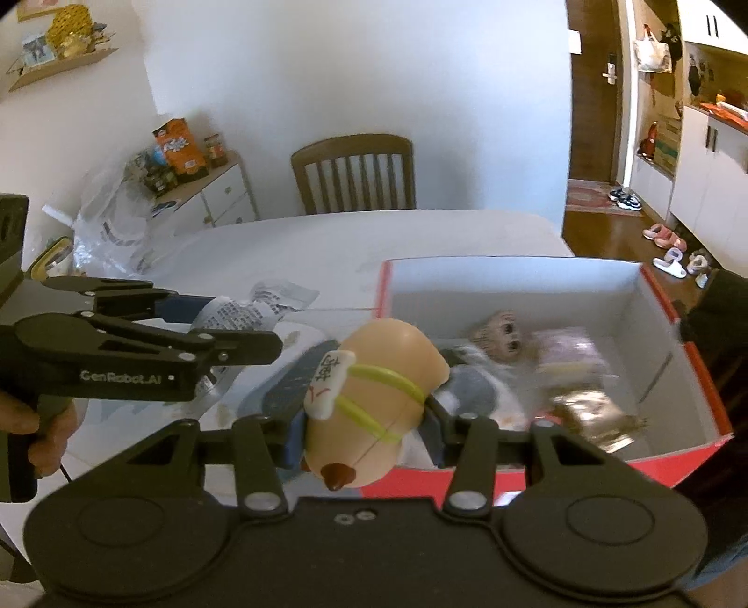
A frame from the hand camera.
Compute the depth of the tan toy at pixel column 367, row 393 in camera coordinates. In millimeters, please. approx. 118 mm
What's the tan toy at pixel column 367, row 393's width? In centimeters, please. approx. 4.1 cm
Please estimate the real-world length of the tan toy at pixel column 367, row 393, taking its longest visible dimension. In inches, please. approx. 2.6 in
